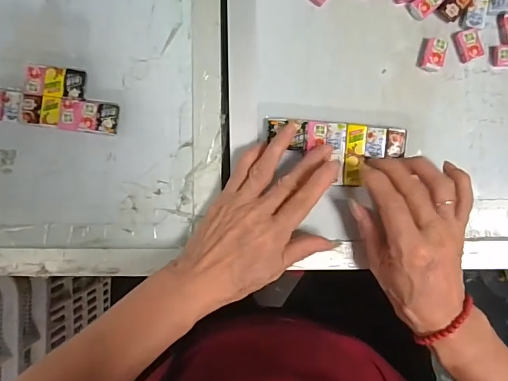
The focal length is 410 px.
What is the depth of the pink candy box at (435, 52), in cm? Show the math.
Endpoints: (437, 38), (430, 71)
Physical span: about 2.9 cm
Span in the image = sqrt((437 - 430)^2 + (71 - 38)^2) = 34 px
Distance from the camera = focal length * physical span / span in the image = 410 * 2.9 / 34 = 35.0 cm
